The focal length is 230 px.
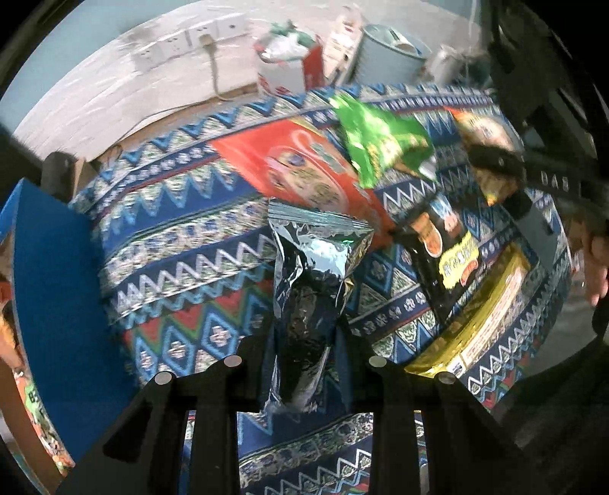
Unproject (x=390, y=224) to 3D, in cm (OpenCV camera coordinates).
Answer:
(6.8, -2.5, 17.1)

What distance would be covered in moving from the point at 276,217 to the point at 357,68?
772 millimetres

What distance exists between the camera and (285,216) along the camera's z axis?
4.24 inches

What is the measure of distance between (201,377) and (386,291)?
13.8 centimetres

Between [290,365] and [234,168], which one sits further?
[234,168]

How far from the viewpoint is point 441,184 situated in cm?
18.9

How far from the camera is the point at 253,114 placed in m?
0.176

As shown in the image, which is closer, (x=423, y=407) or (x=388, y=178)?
(x=423, y=407)

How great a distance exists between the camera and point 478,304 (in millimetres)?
156

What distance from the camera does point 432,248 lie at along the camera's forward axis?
146mm

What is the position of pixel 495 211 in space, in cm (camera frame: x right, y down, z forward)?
(21.3, -5.0, 19.0)

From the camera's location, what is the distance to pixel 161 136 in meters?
0.164

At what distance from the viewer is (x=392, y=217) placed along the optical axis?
175 mm

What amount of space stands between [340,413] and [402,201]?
173 millimetres

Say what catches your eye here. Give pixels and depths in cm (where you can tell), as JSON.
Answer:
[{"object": "yellow packet", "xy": [491, 316]}, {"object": "red packet", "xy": [290, 160], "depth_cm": 17.0}, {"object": "green packet", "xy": [376, 140]}, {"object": "blue box", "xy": [56, 312]}, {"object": "dark packet", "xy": [445, 244], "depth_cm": 14.5}, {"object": "patterned tablecloth", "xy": [182, 236], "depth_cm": 15.5}]

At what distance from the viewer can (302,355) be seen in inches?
3.98

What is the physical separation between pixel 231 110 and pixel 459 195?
23.2 centimetres

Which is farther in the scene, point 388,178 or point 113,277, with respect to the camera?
point 388,178
